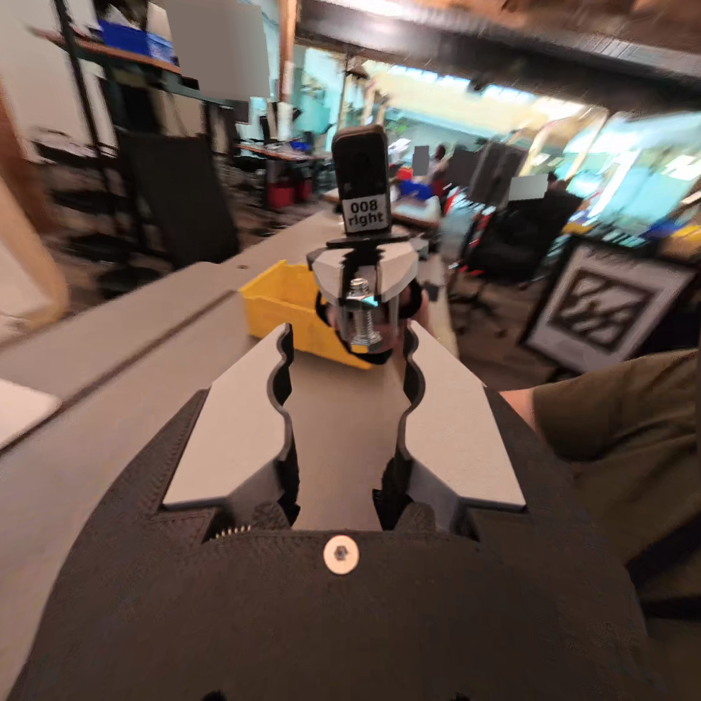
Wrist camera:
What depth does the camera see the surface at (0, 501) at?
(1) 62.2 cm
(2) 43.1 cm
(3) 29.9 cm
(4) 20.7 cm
(3) 29.9 cm
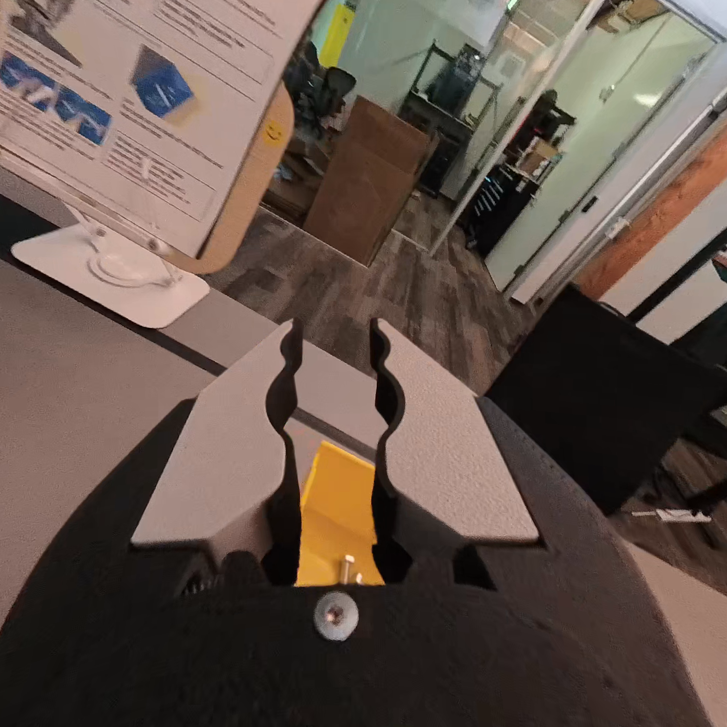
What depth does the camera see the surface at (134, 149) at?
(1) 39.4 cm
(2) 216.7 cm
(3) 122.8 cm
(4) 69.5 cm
(1) 39.4 cm
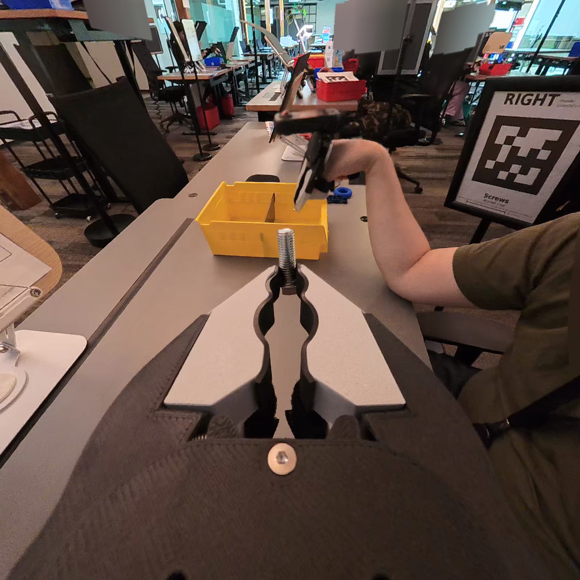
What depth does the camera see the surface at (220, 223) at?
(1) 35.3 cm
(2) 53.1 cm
(2) 53.1 cm
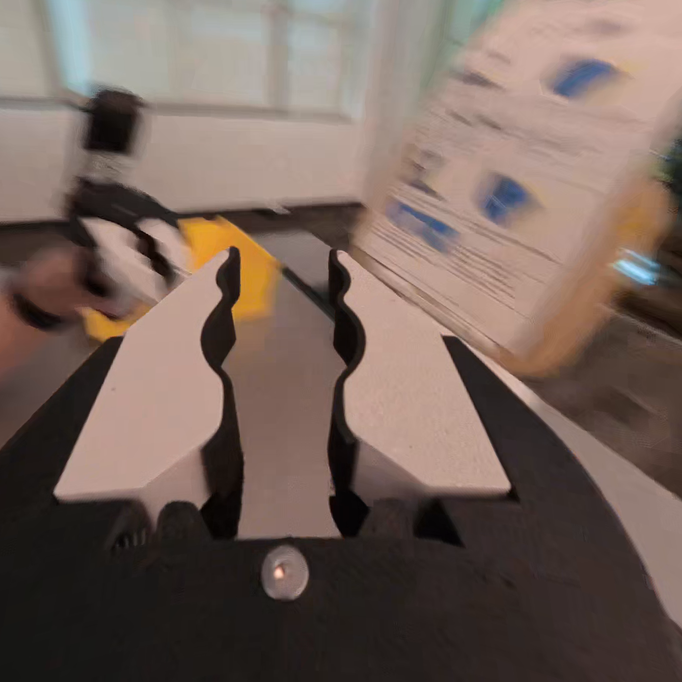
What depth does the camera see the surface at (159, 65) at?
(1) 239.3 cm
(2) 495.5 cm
(1) 239.3 cm
